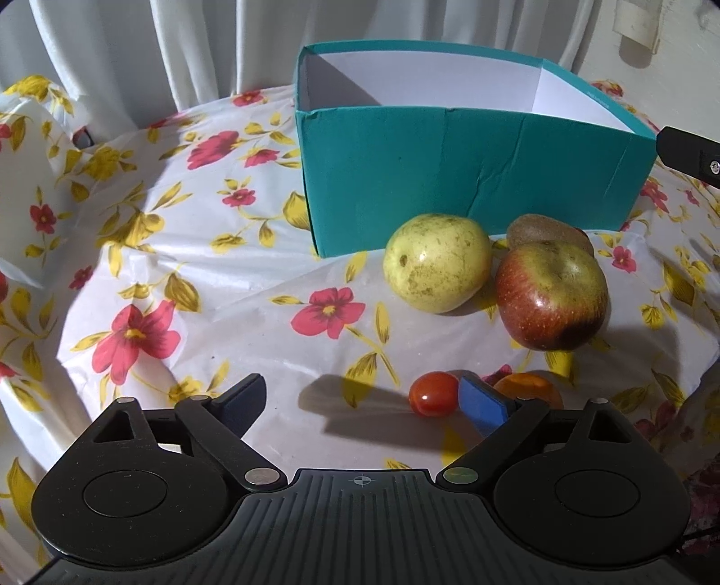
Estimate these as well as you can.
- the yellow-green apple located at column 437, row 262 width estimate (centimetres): 6.1
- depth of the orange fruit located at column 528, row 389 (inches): 5.5
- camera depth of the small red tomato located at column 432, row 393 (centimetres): 15.9
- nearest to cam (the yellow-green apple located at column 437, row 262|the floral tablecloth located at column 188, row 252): yellow-green apple
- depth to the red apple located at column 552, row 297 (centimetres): 15.0
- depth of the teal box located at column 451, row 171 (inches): 7.4
